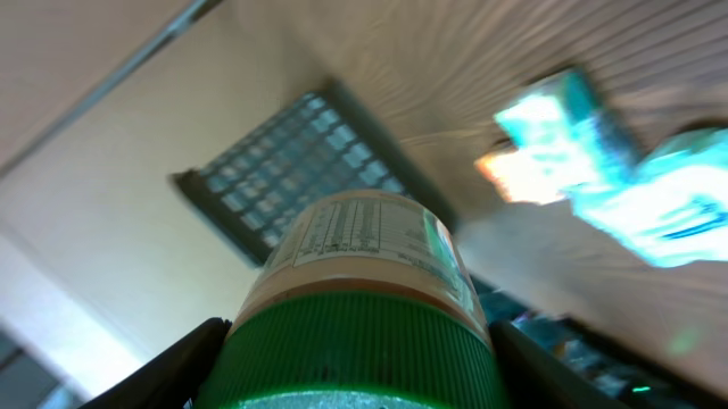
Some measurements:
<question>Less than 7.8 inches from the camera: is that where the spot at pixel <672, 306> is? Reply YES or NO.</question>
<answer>NO.</answer>
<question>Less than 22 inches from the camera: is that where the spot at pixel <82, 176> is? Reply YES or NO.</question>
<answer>NO.</answer>
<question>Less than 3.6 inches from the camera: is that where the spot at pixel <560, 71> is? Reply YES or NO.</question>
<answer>NO.</answer>
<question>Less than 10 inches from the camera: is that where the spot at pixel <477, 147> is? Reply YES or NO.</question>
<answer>NO.</answer>
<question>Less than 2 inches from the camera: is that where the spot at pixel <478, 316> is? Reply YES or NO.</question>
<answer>NO.</answer>
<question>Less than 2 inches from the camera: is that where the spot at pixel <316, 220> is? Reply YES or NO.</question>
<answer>NO.</answer>
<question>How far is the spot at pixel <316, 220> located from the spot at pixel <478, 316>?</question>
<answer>The distance is about 2.0 inches.</answer>
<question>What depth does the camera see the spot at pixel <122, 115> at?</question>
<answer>Looks like 32.2 inches.</answer>
